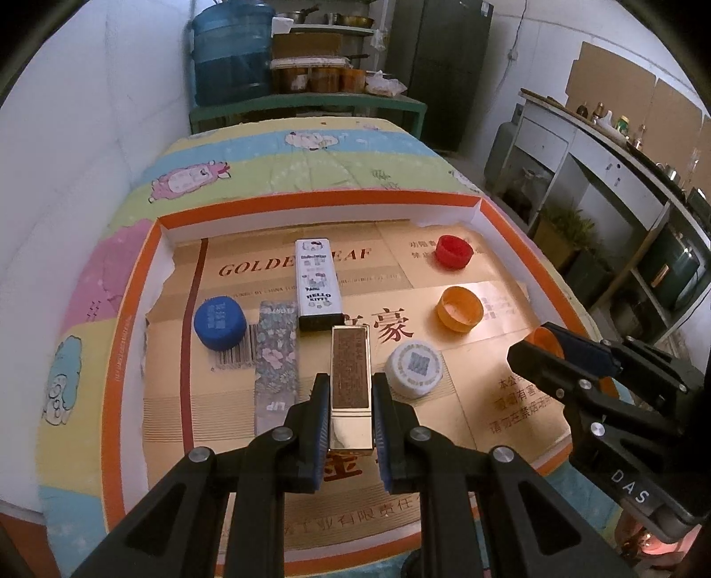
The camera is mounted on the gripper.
1. Which way should the wrist camera pan, right or left, to bring the blue cap seen at (221, 323) to the middle of the image?
Left
2. Sweeping across the image from its left edge, which of the blue cap seen at (221, 323) or the white cap seen at (416, 366) would the gripper draw level with first?
The blue cap
